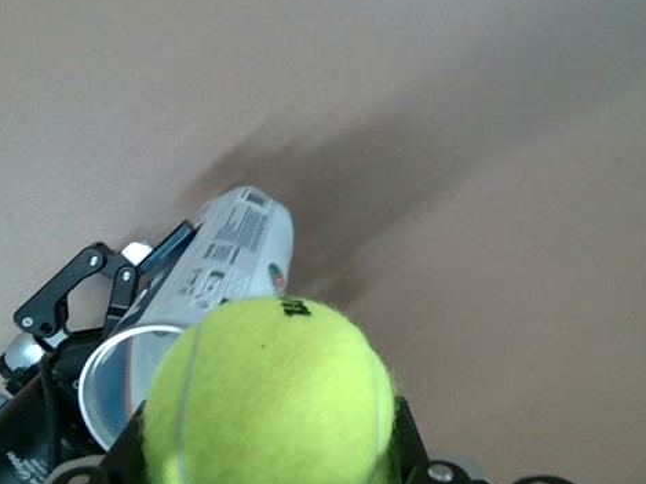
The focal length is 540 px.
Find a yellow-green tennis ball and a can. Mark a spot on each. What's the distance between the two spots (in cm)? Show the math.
Yellow-green tennis ball: at (272, 424), depth ≈ 11.8 cm
Can: at (227, 255), depth ≈ 26.9 cm
Offset across the image ≈ 4.3 cm
Depth offset = 26.9 − 11.8 = 15.1 cm
Total distance = √(offset across the image² + depth offset²) = √(4.3² + 15.1²) = 15.7 cm
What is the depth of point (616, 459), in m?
0.450
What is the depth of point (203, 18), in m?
0.361
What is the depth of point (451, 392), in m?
0.441
